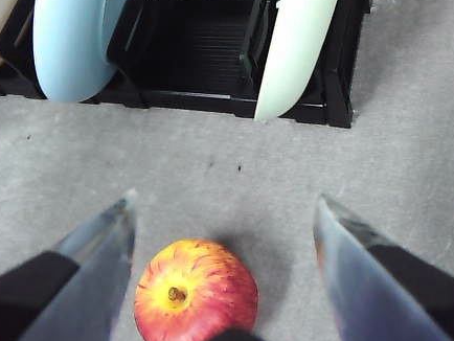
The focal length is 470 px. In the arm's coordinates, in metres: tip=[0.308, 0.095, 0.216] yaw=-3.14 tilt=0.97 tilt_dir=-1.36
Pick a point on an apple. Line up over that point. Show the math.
Apple: pixel (196, 291)
Where the gripper would land: (316, 325)
Error right in the image ≈ -0.059 m
Error up in the image ≈ 0.010 m
Image right, in the arm's axes = (cos(yaw), sin(yaw)) = (cos(-3.14), sin(-3.14)) = (-1.000, -0.002)
Image up, in the arm's axes = (-sin(yaw), cos(yaw)) = (0.002, -1.000)
Move = error right × image right + error up × image up = -0.059 × (-1.000, -0.002) + 0.010 × (0.002, -1.000) = (0.059, -0.010) m
New position = tip + move = (0.308, 0.095) + (0.059, -0.010) = (0.367, 0.085) m
Length of the move = √(0.059² + (-0.010)²) = 0.060 m
Lined up already (within 0.02 m)? 0.060 ≥ 0.02, so no
